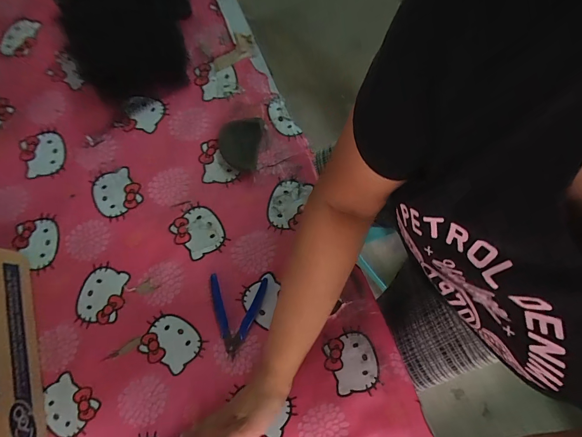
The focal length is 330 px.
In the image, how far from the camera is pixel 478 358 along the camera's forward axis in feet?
1.652

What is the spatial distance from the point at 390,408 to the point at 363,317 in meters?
0.124

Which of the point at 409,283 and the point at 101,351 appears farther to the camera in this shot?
the point at 409,283

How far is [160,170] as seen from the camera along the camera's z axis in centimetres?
53.9

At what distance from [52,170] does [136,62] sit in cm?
26.6

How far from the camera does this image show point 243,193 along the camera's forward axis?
53.2cm

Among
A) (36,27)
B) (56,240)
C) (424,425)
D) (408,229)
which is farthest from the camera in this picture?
(36,27)

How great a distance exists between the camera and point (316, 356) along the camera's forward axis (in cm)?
47.1

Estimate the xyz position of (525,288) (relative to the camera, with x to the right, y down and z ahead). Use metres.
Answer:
(0.166, 0.049, 0.232)

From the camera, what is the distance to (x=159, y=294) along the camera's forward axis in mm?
494

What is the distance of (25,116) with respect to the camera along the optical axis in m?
0.562

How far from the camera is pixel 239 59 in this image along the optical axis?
0.596 metres

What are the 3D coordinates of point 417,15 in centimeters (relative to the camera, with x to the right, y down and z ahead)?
(9.1, -14.6, 23.5)

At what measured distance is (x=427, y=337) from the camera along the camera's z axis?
20.24 inches

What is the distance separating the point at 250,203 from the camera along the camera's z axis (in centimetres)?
52.8

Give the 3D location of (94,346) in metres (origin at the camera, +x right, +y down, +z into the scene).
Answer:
(-0.286, 0.187, 0.477)

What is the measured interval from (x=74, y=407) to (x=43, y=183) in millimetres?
347

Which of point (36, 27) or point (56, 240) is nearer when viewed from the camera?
point (56, 240)

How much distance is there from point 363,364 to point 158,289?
0.322 meters

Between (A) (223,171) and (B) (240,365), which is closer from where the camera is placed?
(B) (240,365)

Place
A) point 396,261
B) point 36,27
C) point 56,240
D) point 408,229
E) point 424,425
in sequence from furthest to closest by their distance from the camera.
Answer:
point 396,261, point 36,27, point 56,240, point 424,425, point 408,229

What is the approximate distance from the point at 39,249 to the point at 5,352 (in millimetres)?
153

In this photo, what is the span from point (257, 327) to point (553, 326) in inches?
14.01
